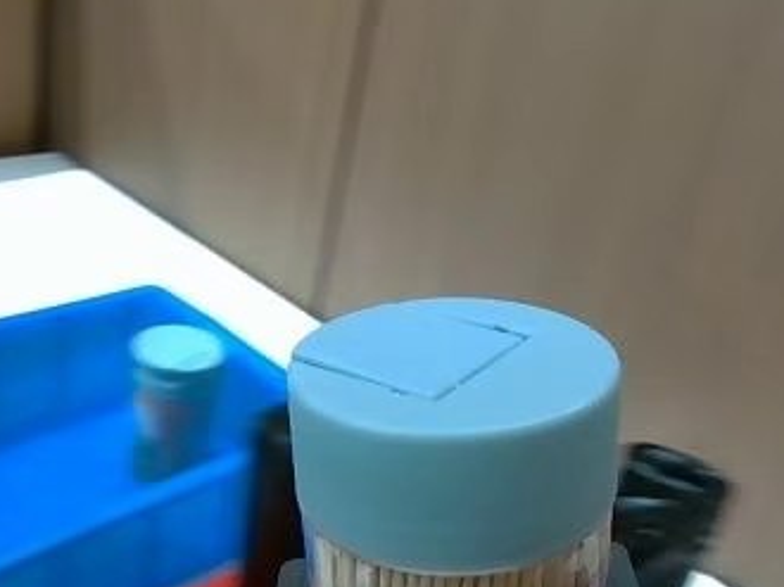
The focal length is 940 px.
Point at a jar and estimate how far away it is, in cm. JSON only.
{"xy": [450, 421], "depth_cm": 11.3}
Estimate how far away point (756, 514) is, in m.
0.545
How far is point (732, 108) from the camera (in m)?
0.500
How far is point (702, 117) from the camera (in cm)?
51.3
